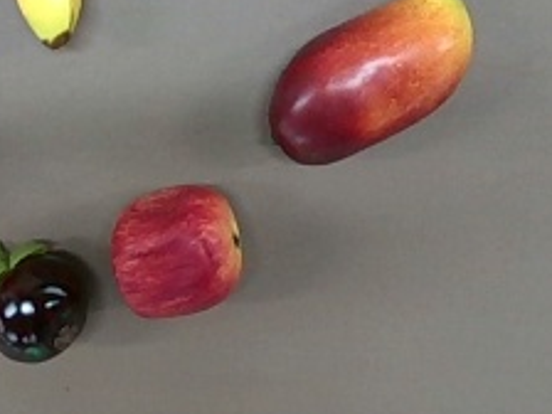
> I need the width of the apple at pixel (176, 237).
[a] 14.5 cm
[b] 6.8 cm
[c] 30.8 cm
b
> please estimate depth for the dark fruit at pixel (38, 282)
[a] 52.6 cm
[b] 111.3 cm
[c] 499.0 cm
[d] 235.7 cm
a
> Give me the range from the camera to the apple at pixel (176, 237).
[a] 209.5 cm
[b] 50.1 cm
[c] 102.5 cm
b
